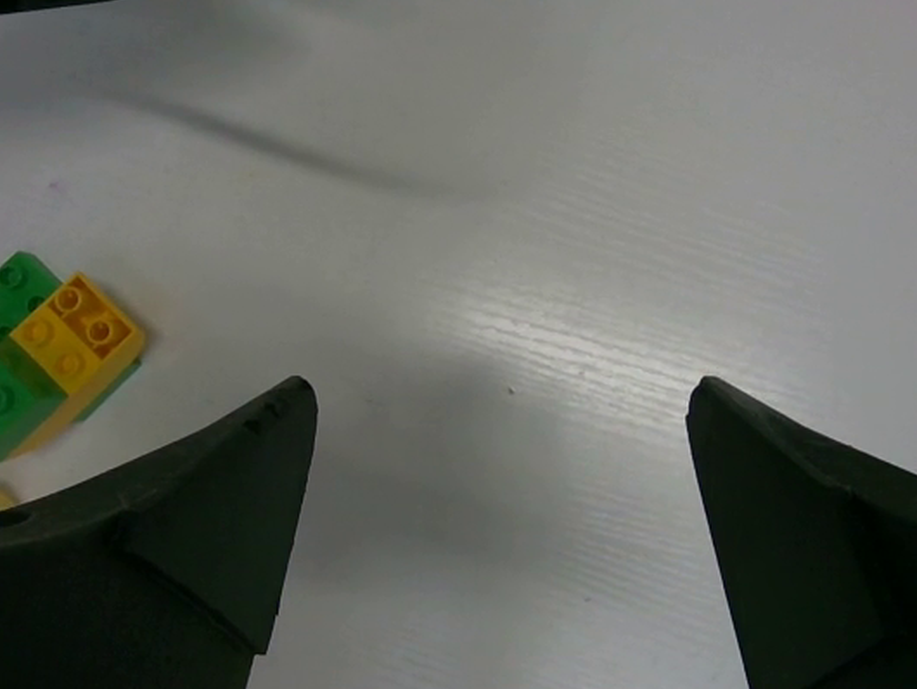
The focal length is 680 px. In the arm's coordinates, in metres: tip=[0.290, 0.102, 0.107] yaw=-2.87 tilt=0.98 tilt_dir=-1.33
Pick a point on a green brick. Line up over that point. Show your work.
Green brick: at (23, 283)
Spot straight below the gripper: (493, 389)
Error right in the image ≈ -0.178 m
Error up in the image ≈ 0.041 m
Image right, in the arm's axes = (cos(yaw), sin(yaw)) = (cos(-2.87), sin(-2.87)) = (-0.963, -0.268)
Image up, in the arm's axes = (-sin(yaw), cos(yaw)) = (0.268, -0.963)
Move = error right * image right + error up * image up = -0.178 * (-0.963, -0.268) + 0.041 * (0.268, -0.963) = (0.182, 0.008) m
Goal = tip + move = (0.290, 0.102) + (0.182, 0.008) = (0.472, 0.110) m
Length of the move = sqrt(0.182^2 + 0.008^2) = 0.182 m
Lined up before moving (within 0.02 m)? 0.182 >= 0.02, so no
